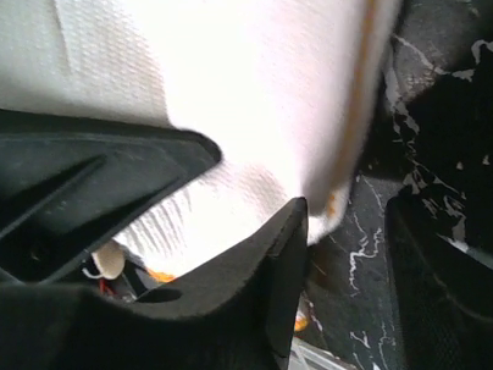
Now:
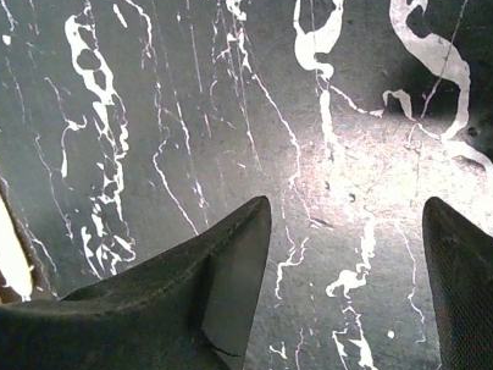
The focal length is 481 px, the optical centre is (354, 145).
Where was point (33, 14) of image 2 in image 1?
out of view
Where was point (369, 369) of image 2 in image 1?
out of view
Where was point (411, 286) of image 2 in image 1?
out of view
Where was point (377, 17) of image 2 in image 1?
out of view
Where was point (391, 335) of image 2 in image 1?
hidden
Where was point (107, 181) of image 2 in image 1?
hidden
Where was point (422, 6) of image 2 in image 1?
out of view
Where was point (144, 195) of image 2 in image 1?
hidden
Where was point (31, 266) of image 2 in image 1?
hidden
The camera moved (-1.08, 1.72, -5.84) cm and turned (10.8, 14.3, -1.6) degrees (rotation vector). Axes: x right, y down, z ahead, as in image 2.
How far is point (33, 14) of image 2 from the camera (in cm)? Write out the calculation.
Same point in image 1: out of view, so can't triangulate
Estimated depth ≈ 23.6 cm
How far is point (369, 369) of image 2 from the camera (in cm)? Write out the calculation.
Same point in image 1: out of view, so can't triangulate
Estimated depth ≈ 22.1 cm
